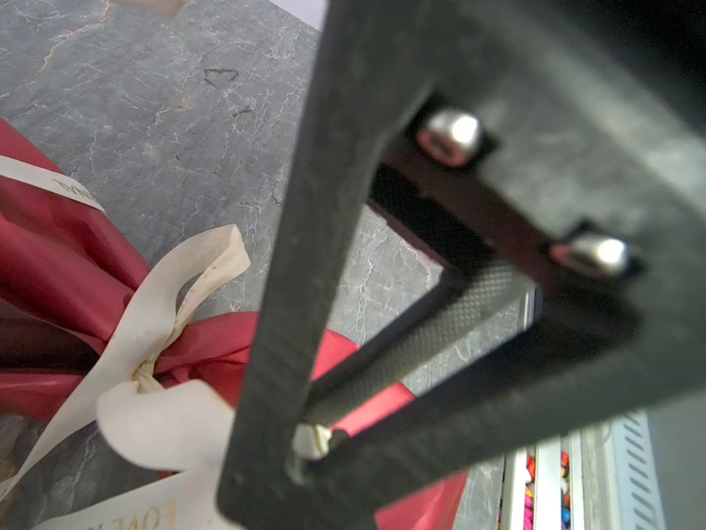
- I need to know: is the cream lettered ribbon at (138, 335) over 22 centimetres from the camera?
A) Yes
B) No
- B) No
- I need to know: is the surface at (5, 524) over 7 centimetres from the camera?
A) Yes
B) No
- A) Yes
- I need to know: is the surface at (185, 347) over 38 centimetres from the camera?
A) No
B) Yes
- A) No
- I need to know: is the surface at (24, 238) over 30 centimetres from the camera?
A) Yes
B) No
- B) No
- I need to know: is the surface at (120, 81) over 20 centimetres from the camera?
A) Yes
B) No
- A) Yes
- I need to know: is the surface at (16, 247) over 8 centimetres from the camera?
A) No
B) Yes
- B) Yes
